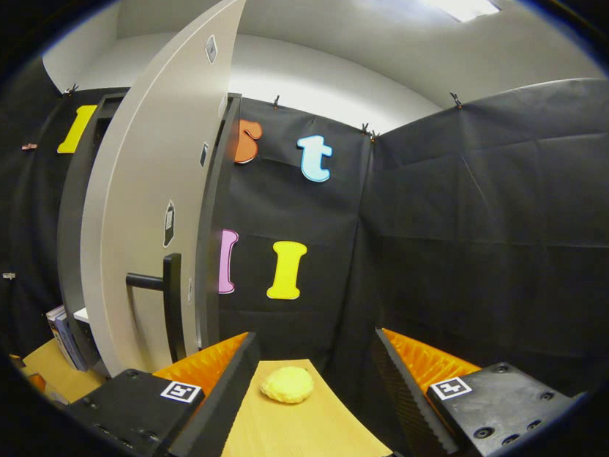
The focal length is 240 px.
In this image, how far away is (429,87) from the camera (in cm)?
145.3

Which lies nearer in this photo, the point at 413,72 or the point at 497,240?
the point at 497,240

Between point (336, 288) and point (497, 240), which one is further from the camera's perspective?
point (336, 288)

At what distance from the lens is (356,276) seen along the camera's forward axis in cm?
104.7

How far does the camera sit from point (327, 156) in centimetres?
107.2

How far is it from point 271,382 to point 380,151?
3.889 feet

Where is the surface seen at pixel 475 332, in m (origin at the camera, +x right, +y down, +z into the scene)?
(0.480, 0.338, 0.469)

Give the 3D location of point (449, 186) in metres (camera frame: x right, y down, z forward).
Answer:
(0.485, -0.162, 0.669)

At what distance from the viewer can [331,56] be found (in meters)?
1.308

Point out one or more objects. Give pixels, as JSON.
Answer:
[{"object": "door", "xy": [151, 201]}]

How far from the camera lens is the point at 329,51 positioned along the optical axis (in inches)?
52.19

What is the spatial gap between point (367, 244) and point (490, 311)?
0.644 m

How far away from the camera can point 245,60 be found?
1011mm

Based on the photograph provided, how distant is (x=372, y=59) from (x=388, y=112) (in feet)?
1.984

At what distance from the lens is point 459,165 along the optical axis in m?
0.633

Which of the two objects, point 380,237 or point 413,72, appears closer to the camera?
point 380,237

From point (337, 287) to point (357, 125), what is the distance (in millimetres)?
1002

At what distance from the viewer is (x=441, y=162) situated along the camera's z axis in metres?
0.705
